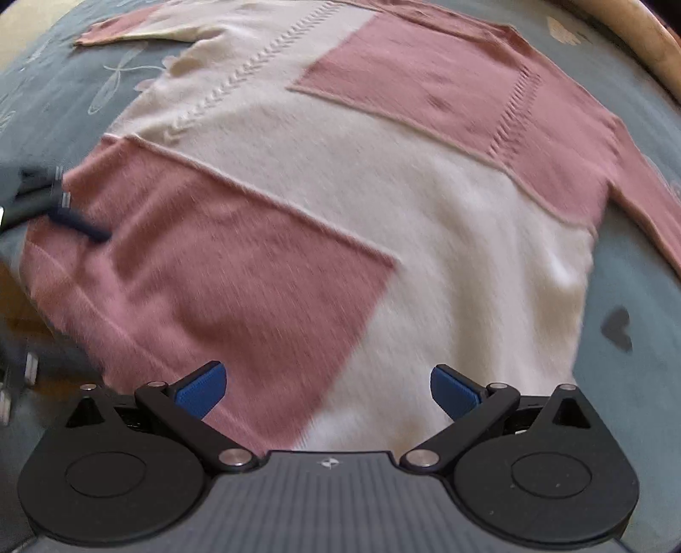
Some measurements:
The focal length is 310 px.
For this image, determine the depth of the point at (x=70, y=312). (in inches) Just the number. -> 6.6
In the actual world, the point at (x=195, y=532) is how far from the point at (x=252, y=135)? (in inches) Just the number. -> 9.1
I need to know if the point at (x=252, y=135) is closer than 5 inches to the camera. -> No
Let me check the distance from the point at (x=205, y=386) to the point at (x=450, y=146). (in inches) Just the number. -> 8.6
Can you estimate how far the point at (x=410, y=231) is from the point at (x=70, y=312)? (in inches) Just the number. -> 9.4
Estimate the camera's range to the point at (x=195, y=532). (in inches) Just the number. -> 1.4
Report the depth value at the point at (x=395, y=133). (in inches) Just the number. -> 8.2
